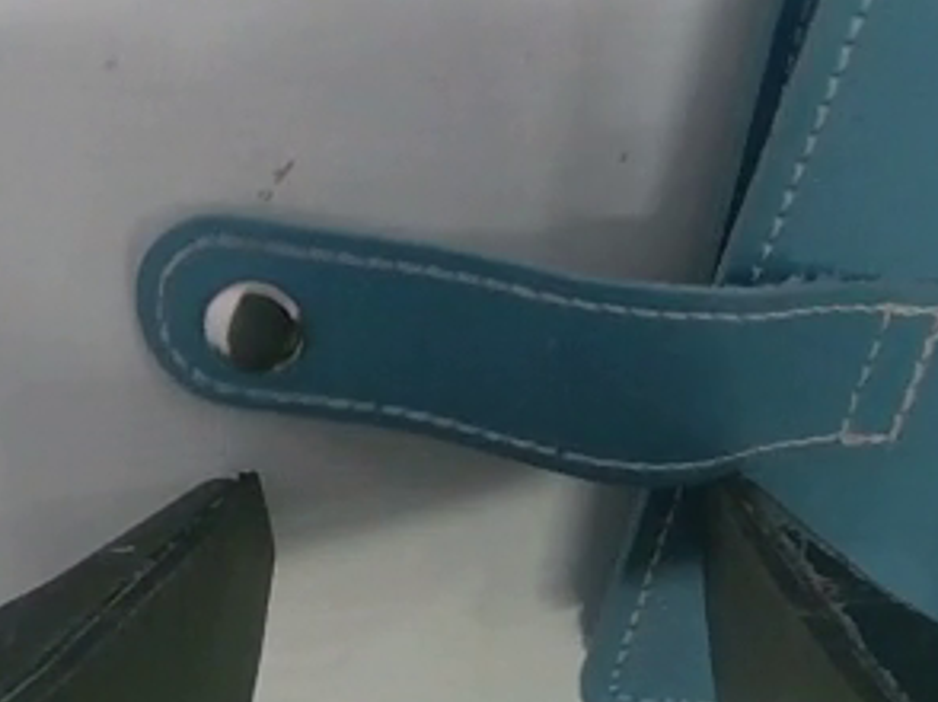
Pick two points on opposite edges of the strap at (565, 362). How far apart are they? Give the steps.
Actual size ≈ 8.3 cm
Edges: (144, 321), (919, 397)
Apparent size = √((919 - 144)² + (397 - 321)²) = 779 px
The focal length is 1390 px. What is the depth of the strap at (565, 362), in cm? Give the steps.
Depth = focal length × actual size / apparent size = 1390 × 8.3 / 779 = 14.8 cm
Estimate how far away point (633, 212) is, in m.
0.15
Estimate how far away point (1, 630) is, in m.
0.10
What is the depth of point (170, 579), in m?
0.11
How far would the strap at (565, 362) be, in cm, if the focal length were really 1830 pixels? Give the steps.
Depth = focal length × actual size / apparent size = 1830 × 8.3 / 779 = 19.5 cm
